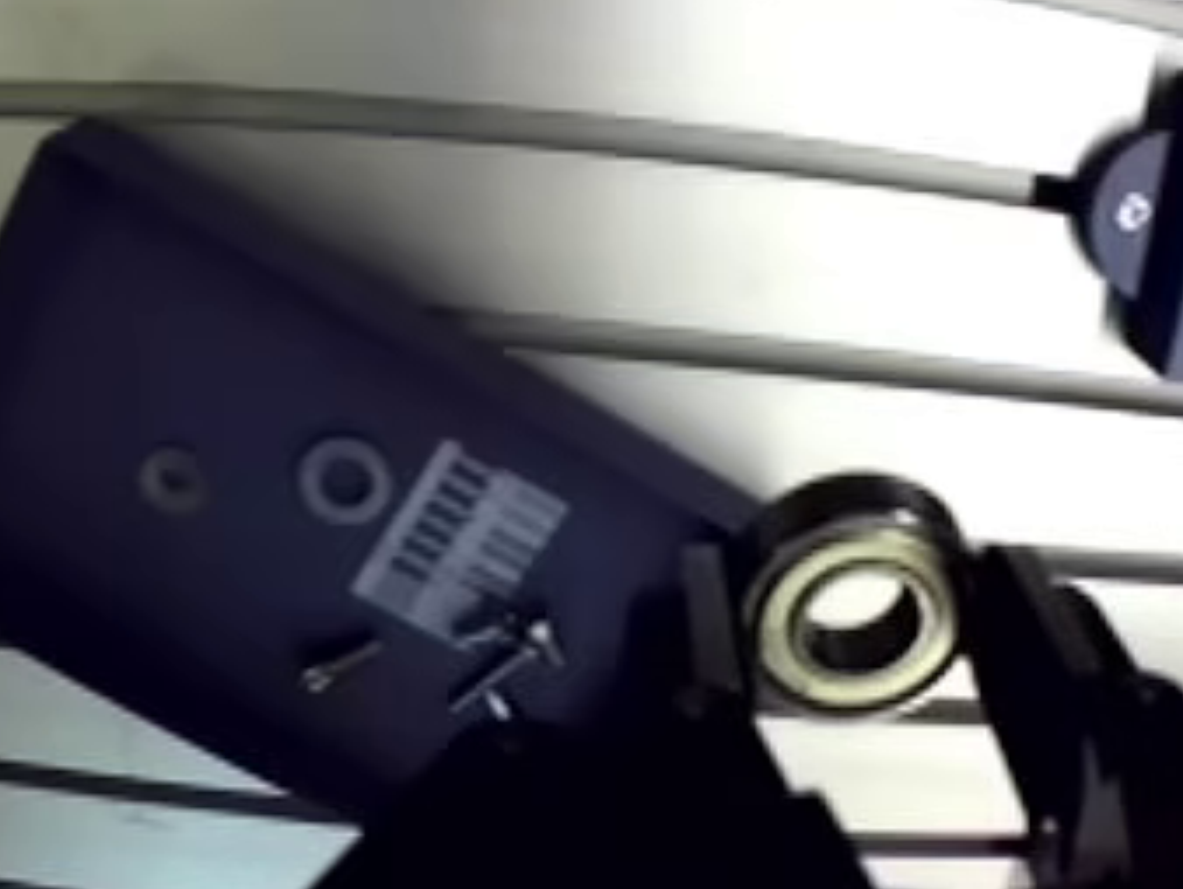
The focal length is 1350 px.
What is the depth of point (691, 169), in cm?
31.0
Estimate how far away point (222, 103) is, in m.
0.304
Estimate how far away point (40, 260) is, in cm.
30.0
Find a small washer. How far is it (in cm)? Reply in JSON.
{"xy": [341, 470], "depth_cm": 32.9}
